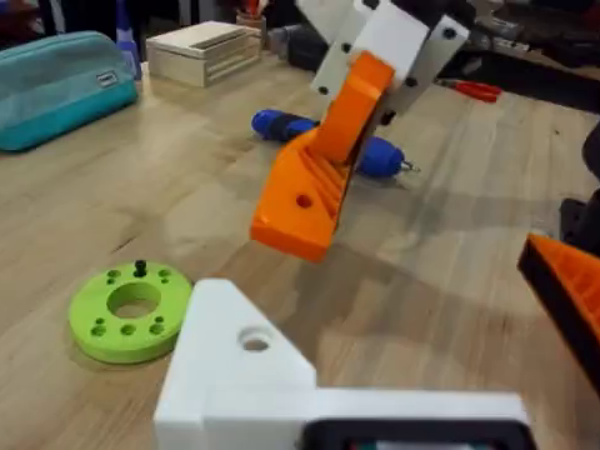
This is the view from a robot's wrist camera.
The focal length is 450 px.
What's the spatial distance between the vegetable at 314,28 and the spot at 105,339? Not in the image
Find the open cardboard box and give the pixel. Not in frame
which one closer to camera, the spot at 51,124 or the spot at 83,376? The spot at 83,376
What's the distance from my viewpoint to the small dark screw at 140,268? About 365 mm
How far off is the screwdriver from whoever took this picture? About 541 mm
